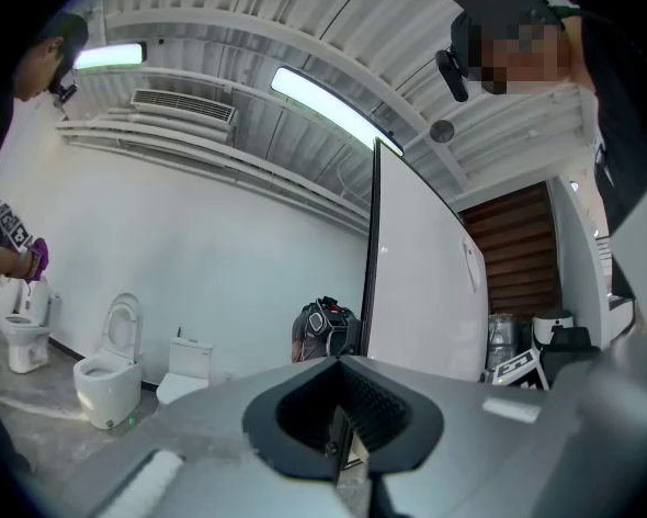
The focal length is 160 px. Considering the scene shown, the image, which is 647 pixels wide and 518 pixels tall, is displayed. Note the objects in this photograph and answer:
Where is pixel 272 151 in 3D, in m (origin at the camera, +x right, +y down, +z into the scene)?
(-0.620, -1.299, 1.794)

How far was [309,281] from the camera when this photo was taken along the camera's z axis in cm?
208.9

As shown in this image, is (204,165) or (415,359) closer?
(415,359)

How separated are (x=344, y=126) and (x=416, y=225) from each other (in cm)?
114.8

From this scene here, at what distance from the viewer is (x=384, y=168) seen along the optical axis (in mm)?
436

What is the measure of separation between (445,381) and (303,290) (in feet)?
6.611

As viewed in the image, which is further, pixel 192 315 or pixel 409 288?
pixel 192 315

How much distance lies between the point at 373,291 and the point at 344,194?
2.177 meters

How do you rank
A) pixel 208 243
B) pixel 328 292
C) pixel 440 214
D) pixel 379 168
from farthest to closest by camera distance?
1. pixel 328 292
2. pixel 208 243
3. pixel 440 214
4. pixel 379 168

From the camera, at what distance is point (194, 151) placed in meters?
1.368

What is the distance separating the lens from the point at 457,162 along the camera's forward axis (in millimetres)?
1288

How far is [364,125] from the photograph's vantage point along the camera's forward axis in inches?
41.86

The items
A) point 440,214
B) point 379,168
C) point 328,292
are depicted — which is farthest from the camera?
point 328,292

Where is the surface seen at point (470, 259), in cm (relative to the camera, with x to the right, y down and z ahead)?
(77.7, -0.8, 69.5)

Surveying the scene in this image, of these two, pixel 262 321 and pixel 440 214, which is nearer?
pixel 440 214

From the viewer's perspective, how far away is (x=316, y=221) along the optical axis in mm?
2340

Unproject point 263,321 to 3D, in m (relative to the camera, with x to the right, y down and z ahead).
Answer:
(-0.668, 0.681, 1.708)

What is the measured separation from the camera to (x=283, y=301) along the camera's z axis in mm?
1867

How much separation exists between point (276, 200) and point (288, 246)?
2.141ft

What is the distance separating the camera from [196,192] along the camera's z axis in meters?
1.640

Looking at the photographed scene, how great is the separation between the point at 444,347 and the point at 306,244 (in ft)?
6.337

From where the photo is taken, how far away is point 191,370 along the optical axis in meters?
0.985

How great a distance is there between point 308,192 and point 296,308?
1405mm
